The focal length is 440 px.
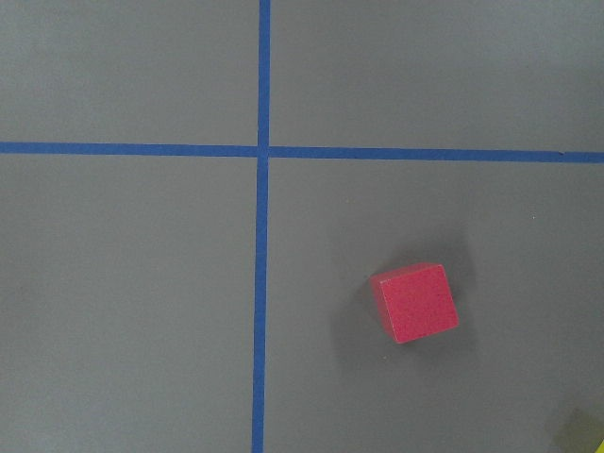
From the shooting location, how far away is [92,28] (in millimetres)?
390

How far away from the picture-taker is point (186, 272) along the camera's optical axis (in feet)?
1.26

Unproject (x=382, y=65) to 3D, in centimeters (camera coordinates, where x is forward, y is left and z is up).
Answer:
(39.4, -7.2, 14.6)

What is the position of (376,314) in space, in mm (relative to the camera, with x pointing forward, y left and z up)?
(385, -65, -76)

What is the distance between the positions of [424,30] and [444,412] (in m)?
0.34

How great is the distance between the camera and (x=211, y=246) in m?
0.39

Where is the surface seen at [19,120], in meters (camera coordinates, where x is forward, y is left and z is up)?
(0.386, 0.250, 0.096)

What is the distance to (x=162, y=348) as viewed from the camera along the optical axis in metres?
0.38

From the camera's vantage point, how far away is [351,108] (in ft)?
1.28

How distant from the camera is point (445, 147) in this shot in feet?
1.29

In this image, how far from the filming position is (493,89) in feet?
1.29

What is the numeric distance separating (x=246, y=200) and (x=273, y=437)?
20.7 cm

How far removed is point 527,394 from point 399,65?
313 millimetres

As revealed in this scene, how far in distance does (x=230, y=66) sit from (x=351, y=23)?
0.12 meters

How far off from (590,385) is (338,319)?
0.23 metres

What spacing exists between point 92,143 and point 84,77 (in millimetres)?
60

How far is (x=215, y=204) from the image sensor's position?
38.6cm

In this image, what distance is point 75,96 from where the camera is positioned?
38.7cm
